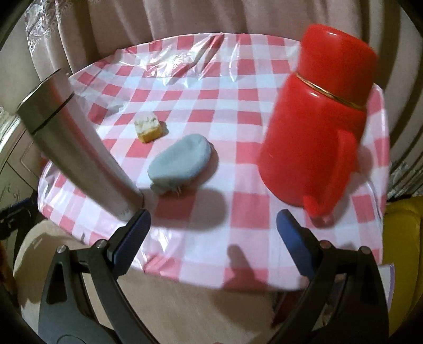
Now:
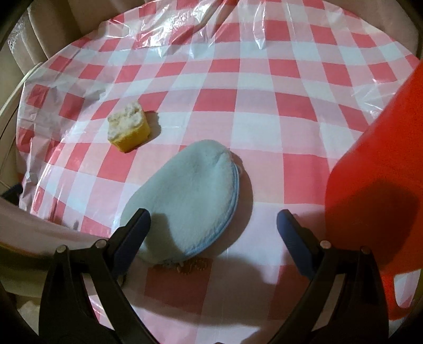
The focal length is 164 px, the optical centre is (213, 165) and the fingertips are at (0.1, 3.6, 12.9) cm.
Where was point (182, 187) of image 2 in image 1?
[181, 152]
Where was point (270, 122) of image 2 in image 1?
[232, 127]
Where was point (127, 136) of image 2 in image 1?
[149, 132]
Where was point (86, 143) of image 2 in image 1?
[112, 139]
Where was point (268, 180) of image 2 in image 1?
[227, 153]
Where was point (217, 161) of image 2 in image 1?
[200, 141]
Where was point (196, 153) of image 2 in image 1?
[190, 138]
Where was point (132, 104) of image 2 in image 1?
[151, 115]
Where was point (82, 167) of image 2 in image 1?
[112, 153]
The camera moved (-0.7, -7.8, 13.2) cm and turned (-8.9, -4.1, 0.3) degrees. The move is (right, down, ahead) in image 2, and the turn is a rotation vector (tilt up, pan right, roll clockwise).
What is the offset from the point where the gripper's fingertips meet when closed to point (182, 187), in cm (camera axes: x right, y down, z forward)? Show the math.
In image 1: (181, 152)
Lens distortion: small
Corrected for the turn = (181, 152) rotated by (8.9, 4.1, -0.3) degrees = (192, 126)
Disparity in y = 126 - 187 = -61 px
Pixels from centre = 126 - 165 = -39 px
Depth = (focal length * move down - pixels from centre * move ahead) / disparity = (164 * (-7.8) - (-39) * 13.2) / (-61) = (-1279.2 - (-514.8)) / (-61) = -764.4 / (-61) = 12.5 cm
Right of the camera = (x - centre x) * depth / focal length = (182 - 213) * 12.5 / 164 = -2.4 cm
Down from the camera = (y - centre y) * depth / focal length = (187 - 165) * 12.5 / 164 = 1.7 cm
Offset = (right, down, depth) - fingertips = (-2.4, 1.7, 12.5) - (0.1, 3.6, 12.9) = (-2.5, -1.9, -0.4) cm
Between the fingers? no
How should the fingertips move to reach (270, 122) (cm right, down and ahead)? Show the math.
In image 1: (232, 127)
Lens distortion: too large to triangulate
Depth by eye ≈ 17.9 cm
Right of the camera ≈ 6.6 cm
Down from the camera ≈ -5.0 cm
Offset = (right, down, depth) - fingertips = (6.6, -5.0, 17.9) - (0.1, 3.6, 12.9) = (6.5, -8.6, 5.0) cm
Between the fingers? no
